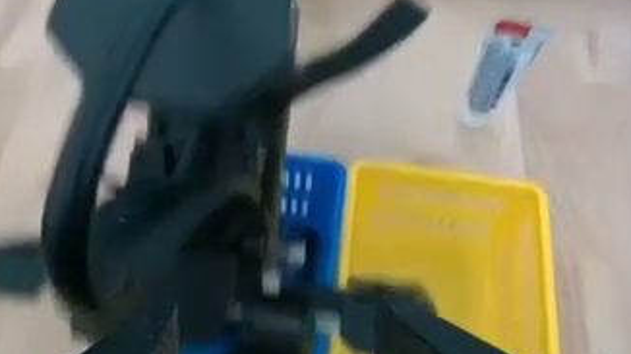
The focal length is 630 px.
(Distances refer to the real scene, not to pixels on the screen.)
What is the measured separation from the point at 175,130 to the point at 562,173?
1.074ft

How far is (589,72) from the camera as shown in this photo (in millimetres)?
520

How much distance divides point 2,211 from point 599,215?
1.325 ft

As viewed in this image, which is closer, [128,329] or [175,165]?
[128,329]

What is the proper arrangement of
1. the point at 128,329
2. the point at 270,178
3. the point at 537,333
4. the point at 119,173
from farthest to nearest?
the point at 119,173
the point at 537,333
the point at 270,178
the point at 128,329

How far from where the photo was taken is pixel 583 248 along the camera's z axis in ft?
1.42

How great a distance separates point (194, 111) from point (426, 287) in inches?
11.11

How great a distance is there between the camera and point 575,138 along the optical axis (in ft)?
1.59

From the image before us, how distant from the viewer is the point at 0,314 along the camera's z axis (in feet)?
1.21

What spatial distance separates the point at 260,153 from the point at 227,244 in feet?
0.13

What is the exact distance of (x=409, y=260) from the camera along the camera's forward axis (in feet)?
1.37

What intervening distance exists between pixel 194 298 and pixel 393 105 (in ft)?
1.08

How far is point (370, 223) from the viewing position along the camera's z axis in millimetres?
411

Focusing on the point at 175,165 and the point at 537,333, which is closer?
the point at 175,165

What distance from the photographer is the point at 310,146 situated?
1.511 ft

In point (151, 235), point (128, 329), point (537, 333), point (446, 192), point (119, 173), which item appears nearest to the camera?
point (128, 329)

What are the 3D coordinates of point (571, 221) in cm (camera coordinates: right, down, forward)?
(16.6, 3.0, 44.4)

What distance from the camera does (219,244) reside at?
0.652ft

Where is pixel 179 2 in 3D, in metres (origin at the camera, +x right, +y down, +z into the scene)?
(-0.034, -0.043, 0.154)

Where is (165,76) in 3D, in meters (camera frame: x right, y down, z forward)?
(-0.038, -0.025, 0.156)

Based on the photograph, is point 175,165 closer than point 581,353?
Yes

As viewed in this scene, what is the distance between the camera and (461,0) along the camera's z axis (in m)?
0.56

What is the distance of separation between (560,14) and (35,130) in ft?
1.41
